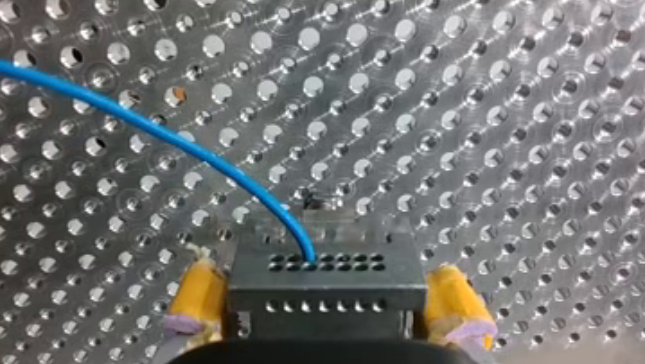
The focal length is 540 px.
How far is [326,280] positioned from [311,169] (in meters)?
0.14

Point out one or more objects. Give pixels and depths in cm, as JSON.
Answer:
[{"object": "perforated table", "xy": [518, 106], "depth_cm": 24.1}]

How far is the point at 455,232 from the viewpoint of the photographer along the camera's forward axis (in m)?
0.27

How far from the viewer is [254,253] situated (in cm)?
12.1

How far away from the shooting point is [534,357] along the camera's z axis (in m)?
0.30

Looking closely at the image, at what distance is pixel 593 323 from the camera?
29.1 centimetres

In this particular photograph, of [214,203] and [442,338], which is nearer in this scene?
[442,338]

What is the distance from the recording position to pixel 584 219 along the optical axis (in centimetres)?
26.4

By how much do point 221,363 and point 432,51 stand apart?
0.18m

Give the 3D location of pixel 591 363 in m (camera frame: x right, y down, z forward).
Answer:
(0.151, 0.101, 0.301)

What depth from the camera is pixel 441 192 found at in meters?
0.26

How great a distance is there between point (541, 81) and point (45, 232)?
241 millimetres

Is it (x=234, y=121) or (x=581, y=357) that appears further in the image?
(x=581, y=357)

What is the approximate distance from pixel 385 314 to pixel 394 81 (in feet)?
0.47

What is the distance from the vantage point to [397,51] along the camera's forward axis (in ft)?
0.76

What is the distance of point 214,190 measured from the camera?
0.838ft

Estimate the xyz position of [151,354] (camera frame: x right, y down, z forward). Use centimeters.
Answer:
(-9.4, 9.5, 29.6)

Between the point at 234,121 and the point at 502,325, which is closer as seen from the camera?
the point at 234,121
